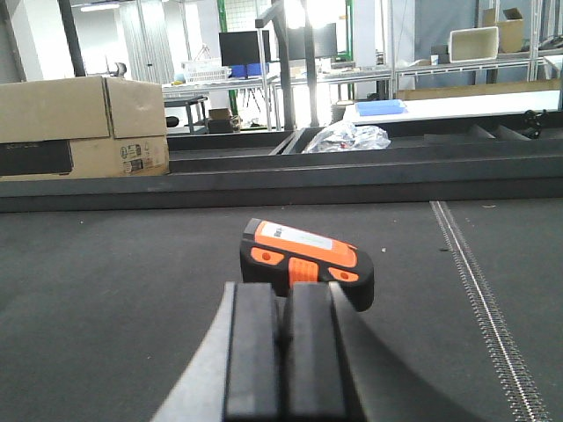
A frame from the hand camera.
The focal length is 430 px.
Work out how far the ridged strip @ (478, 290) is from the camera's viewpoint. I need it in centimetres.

54.2 centimetres

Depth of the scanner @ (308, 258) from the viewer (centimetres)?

31.6 centimetres

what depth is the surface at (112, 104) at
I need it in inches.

37.6 inches

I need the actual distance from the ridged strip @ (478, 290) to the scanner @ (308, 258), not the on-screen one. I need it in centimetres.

32.6 centimetres

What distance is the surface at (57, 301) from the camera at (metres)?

0.625 metres

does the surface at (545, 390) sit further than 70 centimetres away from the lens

No

